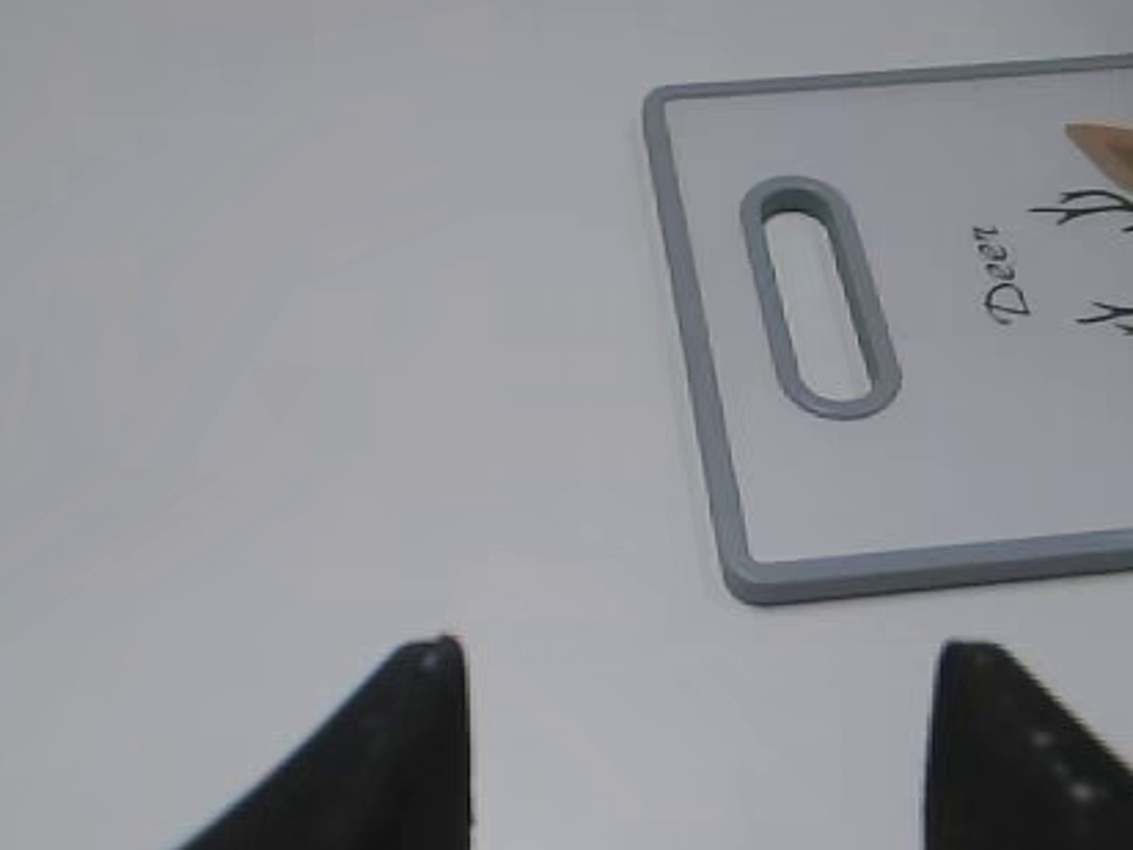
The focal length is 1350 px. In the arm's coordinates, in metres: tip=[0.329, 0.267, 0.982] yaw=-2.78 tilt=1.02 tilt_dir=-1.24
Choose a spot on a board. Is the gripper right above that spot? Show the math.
Board: at (941, 455)
Spot straight below the gripper: below the image
Offset right in the image ≈ 0.092 m
Offset up in the image ≈ 0.189 m
Image right, in the arm's axes = (cos(yaw), sin(yaw)) = (cos(-2.78), sin(-2.78)) = (-0.935, -0.354)
Image up, in the arm's axes = (-sin(yaw), cos(yaw)) = (0.354, -0.935)
Move = offset right × image right + offset up × image up = 0.092 × (-0.935, -0.354) + 0.189 × (0.354, -0.935) = (-0.019, -0.209) m
New position = tip + move = (0.329, 0.267) + (-0.019, -0.209) = (0.310, 0.058) m
Length of the move = √((-0.019)² + (-0.209)²) = 0.210 m
Lined up (within 0.02 m)? 0.210 ≥ 0.02, so no
